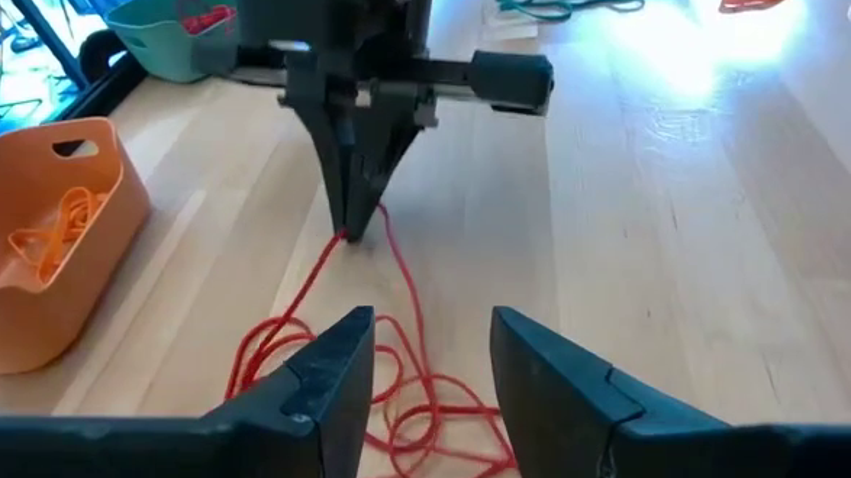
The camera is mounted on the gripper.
> Along the gripper's pointing direction, would the orange basket at (25, 257) lie beyond a 10 inches advance? Yes or no?
no
> Compute the lateral displacement of the orange basket at (25, 257) from the center of the fingertips. Reply in plain English.
The left/right gap between the gripper fingers and the orange basket at (25, 257) measures 9.4 inches to the left.
